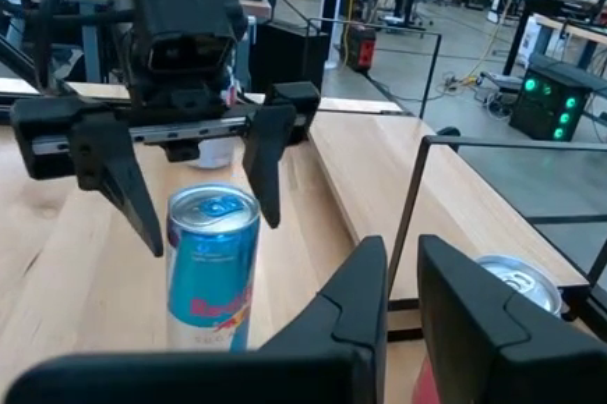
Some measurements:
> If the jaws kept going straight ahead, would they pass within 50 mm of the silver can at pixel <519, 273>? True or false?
false
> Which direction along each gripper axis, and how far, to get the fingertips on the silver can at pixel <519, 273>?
right: 87 mm, then down: 90 mm, then forward: 137 mm
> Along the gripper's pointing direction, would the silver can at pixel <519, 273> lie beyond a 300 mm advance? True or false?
false
